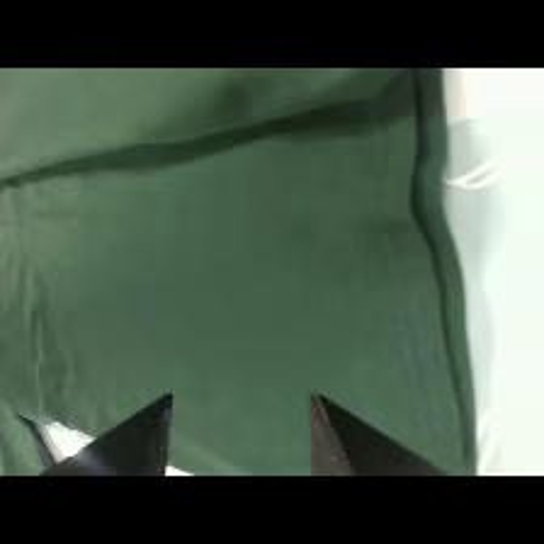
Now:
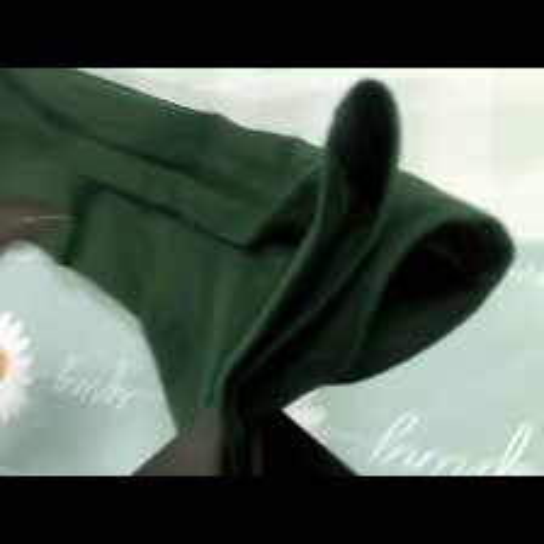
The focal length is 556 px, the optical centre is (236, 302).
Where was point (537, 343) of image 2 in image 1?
[483, 299]
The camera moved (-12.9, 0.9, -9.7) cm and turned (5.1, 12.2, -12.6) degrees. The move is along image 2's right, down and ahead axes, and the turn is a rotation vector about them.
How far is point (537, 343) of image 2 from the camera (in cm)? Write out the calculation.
Same point in image 1: (483, 299)
Lens distortion: small
Without the rotation = (483, 299) rotated by (-5.1, -12.2, 12.6) degrees = (344, 385)
Shift in x = 344 − 537 = -193 px
Pixels from centre = 344 − 236 = 108 px
Depth = (focal length × move right − pixels from centre × move ahead) ÷ shift = (556 × (-12.9) − 108 × (-9.7)) ÷ (-193) = (-7172.4 − (-1047.6)) ÷ (-193) = -6124.8 ÷ (-193) = 31.7 cm
